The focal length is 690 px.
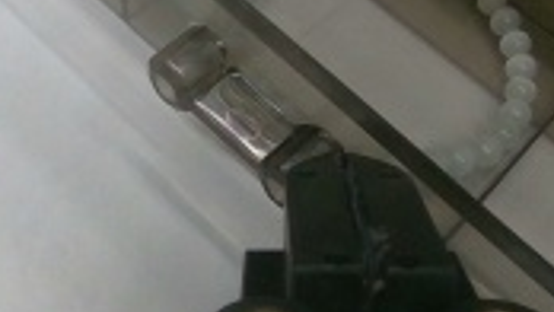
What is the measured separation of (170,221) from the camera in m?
0.12

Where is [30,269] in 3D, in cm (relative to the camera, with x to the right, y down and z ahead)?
(-4.1, 1.9, 11.4)

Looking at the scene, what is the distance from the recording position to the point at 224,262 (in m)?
0.12

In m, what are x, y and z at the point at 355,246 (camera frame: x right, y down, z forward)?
(0.009, 0.010, 0.077)

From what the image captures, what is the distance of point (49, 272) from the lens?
114 mm

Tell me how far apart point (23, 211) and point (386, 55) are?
77 millimetres

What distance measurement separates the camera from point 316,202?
3.35 inches

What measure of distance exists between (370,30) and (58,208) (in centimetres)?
7.3

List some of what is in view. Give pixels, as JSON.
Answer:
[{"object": "white bead bracelet", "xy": [488, 1]}]

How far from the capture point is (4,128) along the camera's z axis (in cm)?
12.5

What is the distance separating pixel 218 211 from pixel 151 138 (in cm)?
1.9

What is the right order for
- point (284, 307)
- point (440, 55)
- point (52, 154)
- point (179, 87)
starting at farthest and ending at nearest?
point (440, 55) → point (52, 154) → point (179, 87) → point (284, 307)

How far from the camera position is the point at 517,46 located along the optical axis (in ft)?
0.47

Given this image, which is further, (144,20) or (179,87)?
(144,20)

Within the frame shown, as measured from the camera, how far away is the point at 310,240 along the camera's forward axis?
78 mm

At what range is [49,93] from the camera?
12.9 centimetres
